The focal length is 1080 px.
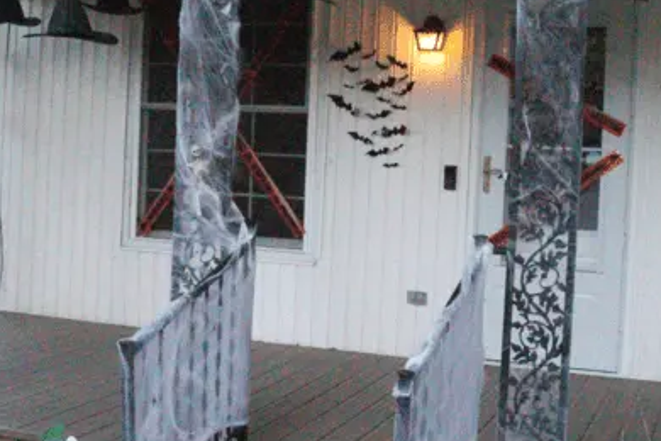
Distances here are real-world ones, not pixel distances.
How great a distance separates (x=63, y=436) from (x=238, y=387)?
2.77 feet

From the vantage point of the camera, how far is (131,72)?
24.6ft

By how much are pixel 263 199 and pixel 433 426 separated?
376 cm

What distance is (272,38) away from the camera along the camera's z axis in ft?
23.5

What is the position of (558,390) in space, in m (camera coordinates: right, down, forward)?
(0.86, 0.64, 4.15)

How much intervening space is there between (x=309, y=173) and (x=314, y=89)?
1.81 feet

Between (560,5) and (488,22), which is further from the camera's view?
(488,22)

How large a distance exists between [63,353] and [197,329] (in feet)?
9.06

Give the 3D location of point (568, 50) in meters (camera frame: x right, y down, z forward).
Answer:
(0.90, -0.65, 4.10)

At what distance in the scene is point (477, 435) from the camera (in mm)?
4938

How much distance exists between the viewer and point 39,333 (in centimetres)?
728

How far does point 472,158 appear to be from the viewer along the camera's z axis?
659cm

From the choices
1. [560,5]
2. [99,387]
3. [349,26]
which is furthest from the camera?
[349,26]

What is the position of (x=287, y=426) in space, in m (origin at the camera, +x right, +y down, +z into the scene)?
(-0.21, 0.97, 5.18)

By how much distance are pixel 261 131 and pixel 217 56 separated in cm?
253

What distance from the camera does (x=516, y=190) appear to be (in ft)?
13.7

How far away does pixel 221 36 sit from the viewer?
15.4 ft

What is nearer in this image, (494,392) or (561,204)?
(561,204)

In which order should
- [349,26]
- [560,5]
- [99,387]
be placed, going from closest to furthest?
1. [560,5]
2. [99,387]
3. [349,26]

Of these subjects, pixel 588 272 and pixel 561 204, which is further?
pixel 588 272

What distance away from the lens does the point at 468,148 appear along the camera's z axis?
6.59m

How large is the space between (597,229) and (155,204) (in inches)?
118

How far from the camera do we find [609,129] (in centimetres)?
632
